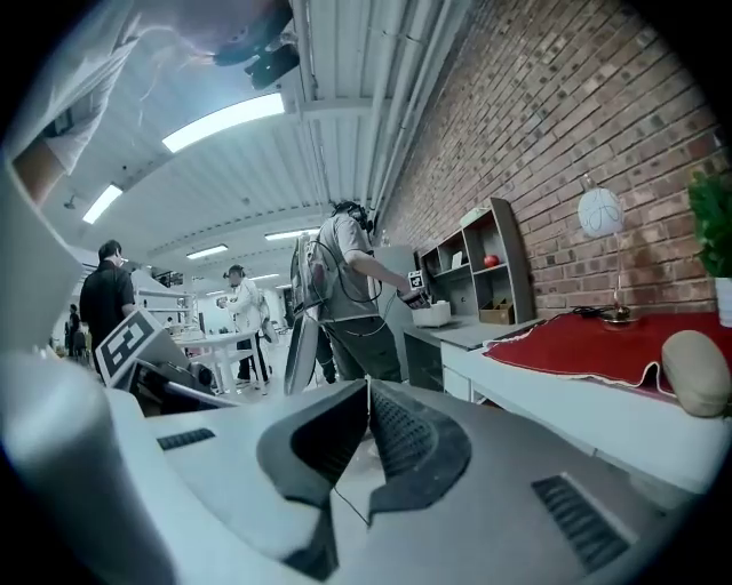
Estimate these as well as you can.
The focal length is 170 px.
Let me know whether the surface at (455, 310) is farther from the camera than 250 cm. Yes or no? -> no
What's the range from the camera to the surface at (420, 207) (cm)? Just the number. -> 164.4
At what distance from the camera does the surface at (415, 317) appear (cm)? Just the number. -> 103.4
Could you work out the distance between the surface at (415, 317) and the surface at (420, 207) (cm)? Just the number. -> 122.6
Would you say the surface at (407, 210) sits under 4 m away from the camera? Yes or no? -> yes
